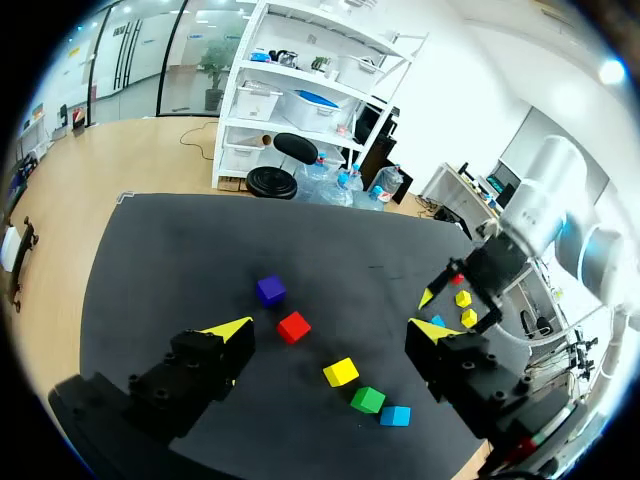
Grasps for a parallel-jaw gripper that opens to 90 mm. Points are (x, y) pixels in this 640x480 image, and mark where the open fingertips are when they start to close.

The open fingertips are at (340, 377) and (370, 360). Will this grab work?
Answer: No

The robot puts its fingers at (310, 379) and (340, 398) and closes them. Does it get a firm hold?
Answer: No

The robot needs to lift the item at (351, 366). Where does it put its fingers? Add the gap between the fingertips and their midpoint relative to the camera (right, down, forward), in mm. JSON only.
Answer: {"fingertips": [[315, 386], [358, 363]], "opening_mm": 74, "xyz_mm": [11, 175, 244]}

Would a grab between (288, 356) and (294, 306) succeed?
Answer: Yes

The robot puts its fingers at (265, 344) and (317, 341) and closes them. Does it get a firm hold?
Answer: No

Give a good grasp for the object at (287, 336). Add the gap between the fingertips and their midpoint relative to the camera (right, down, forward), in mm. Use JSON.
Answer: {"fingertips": [[279, 316], [304, 345]], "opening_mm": 53, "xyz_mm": [-51, 116, 264]}

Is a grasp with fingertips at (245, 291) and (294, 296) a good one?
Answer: Yes

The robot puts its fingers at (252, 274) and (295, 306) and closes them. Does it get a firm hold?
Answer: Yes

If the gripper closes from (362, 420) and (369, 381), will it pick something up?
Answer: Yes

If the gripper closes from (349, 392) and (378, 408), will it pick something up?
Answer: Yes

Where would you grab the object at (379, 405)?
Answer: [[347, 388], [379, 411]]

